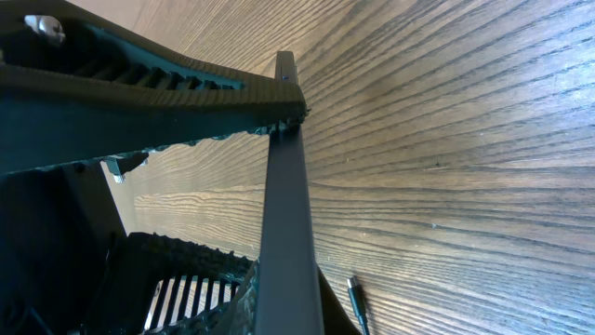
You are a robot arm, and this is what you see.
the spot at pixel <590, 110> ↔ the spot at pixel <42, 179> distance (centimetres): 21.2
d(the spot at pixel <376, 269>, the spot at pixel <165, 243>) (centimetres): 15.0
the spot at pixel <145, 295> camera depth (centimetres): 12.7
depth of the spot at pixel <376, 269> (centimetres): 22.2
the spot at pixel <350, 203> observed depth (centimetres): 23.4
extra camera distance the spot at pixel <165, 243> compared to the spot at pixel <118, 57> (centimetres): 5.5
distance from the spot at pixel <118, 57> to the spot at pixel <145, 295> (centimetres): 9.6
